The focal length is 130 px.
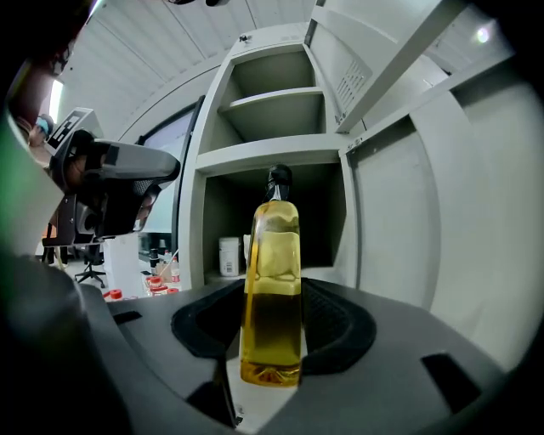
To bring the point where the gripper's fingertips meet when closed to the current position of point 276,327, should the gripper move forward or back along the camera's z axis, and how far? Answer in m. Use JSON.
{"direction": "back", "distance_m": 0.031}

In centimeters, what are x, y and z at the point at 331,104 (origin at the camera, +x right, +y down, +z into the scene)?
(9.6, -18.9, 16.2)

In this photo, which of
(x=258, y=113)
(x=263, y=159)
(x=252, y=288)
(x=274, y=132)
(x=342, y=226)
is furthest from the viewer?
(x=274, y=132)

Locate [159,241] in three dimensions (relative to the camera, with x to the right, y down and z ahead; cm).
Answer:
(-136.9, 31.1, 120.2)

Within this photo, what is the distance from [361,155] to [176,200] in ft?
4.643

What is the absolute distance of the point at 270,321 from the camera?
7.7cm

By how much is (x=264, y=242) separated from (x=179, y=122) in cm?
238.3

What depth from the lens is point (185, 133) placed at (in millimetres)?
1300

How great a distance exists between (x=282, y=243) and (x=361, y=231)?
11.8cm

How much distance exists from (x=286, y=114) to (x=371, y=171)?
33.3cm

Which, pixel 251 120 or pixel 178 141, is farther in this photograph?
pixel 178 141

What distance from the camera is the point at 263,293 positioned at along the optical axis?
0.079 metres

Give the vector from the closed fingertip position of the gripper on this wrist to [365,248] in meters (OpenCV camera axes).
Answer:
(0.122, -0.012, 0.031)

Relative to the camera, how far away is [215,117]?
239mm

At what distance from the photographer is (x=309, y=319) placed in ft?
0.249

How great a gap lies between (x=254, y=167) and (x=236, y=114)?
0.255 metres

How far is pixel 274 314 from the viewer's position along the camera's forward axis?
0.078 m

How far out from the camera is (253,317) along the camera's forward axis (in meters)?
0.078

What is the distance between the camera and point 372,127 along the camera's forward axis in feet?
0.331

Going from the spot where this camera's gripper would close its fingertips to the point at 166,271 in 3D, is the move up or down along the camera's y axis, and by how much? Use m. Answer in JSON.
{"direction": "down", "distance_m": 0.374}

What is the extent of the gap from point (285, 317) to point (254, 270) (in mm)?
42

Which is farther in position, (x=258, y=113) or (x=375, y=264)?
(x=258, y=113)

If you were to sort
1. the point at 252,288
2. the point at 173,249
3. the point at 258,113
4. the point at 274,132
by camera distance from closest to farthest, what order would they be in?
the point at 252,288, the point at 258,113, the point at 274,132, the point at 173,249

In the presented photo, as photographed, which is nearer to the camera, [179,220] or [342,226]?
[179,220]

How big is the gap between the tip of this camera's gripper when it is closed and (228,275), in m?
0.176

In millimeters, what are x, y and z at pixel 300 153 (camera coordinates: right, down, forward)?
(39, -91, 172)

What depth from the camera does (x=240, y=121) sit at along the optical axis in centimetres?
34.1
